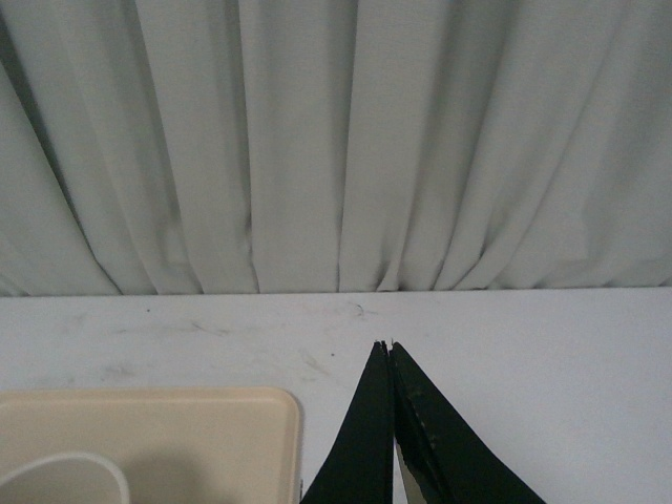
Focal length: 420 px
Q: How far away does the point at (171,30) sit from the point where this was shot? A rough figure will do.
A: 0.32 m from the camera.
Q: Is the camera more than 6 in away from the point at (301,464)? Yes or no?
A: Yes.
